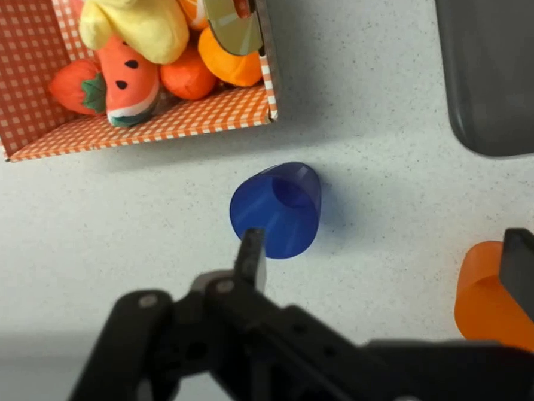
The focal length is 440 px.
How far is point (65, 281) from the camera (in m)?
0.573
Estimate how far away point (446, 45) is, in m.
0.362
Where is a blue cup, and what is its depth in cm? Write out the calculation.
Location: (277, 198)
Edge pixels: (275, 166), (275, 258)
Span in pixels = 258 - 166 = 92 px
True span ≈ 8.2 cm
Distance from the camera = focal length * true span / span in pixels = 440 * 8.2 / 92 = 39.2 cm
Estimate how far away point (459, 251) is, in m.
0.421
